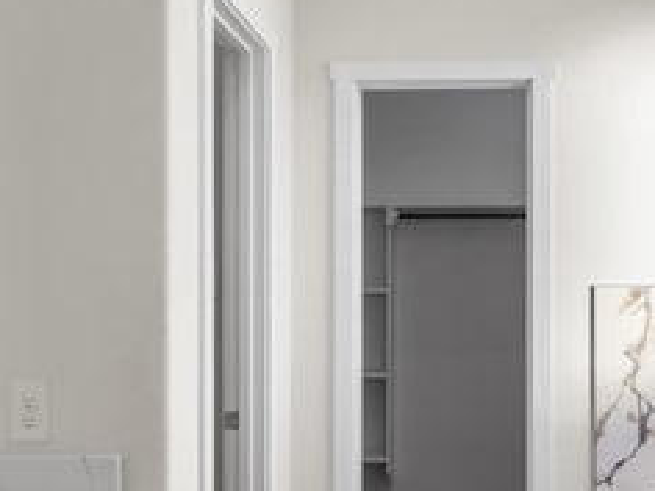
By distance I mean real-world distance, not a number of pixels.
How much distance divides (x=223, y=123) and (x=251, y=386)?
0.79 m

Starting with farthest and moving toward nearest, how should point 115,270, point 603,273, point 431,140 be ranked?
point 431,140 → point 603,273 → point 115,270

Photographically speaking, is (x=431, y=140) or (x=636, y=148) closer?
(x=636, y=148)

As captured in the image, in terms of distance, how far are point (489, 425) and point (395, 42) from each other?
89.6 inches

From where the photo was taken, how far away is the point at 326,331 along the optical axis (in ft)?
11.5

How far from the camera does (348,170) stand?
3.51 metres

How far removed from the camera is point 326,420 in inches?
137

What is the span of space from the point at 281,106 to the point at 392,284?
1923 millimetres

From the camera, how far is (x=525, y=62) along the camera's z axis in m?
3.46

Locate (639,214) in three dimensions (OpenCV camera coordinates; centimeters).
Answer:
(106, -10, 341)

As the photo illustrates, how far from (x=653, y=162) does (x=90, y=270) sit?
214cm

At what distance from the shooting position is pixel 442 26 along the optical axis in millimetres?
3511

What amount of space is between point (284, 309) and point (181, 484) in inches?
52.9

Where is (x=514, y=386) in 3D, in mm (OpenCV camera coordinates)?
(938, 706, 5030)

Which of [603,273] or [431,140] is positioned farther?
[431,140]

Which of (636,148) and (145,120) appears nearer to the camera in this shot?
(145,120)

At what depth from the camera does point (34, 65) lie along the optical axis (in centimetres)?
200

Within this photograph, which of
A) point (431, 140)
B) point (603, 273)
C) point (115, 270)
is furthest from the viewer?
point (431, 140)

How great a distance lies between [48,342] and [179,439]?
303 millimetres

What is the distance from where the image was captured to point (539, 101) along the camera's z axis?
3.44 metres

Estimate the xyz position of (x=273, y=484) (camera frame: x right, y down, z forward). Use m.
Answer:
(-0.16, 0.72, 3.10)

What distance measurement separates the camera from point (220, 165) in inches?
123

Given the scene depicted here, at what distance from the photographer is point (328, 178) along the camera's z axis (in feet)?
11.5
